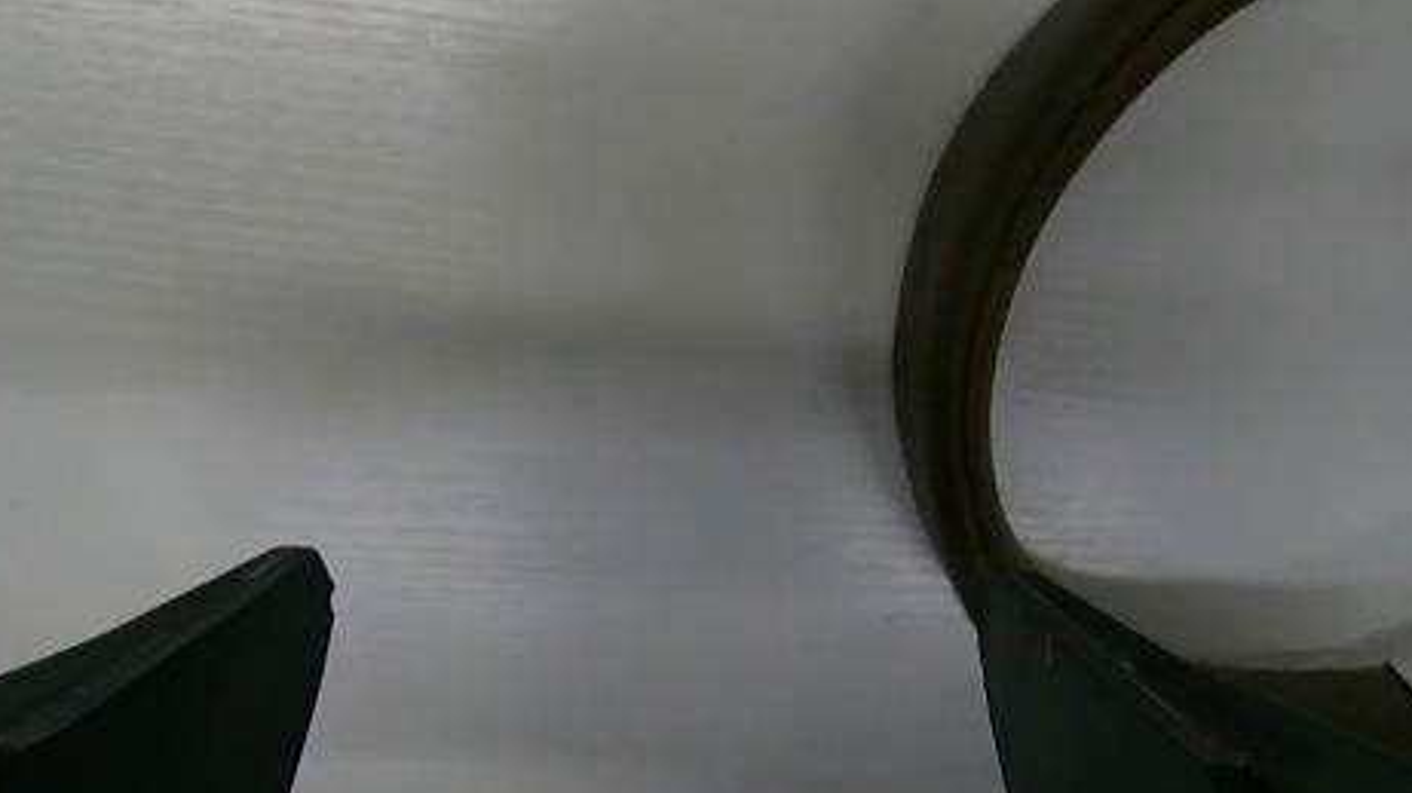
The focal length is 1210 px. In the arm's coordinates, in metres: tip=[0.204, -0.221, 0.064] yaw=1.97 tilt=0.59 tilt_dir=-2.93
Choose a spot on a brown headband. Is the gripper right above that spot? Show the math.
Brown headband: at (957, 316)
Where the gripper would land: (619, 445)
Offset right in the picture ~ 0.049 m
Offset up in the picture ~ 0.027 m
Picture right, in the arm's axes = (cos(yaw), sin(yaw)) = (cos(1.97), sin(1.97)) = (-0.389, 0.921)
Picture up, in the arm's axes = (-sin(yaw), cos(yaw)) = (-0.921, -0.389)
Move = offset right * picture right + offset up * picture up = 0.049 * (-0.389, 0.921) + 0.027 * (-0.921, -0.389) = (-0.044, 0.035) m
Target = tip + move = (0.204, -0.221) + (-0.044, 0.035) = (0.160, -0.186) m
Length of the move = sqrt((-0.044)**2 + 0.035**2) = 0.056 m
Lined up (within 0.02 m)? 0.056 >= 0.02, so no
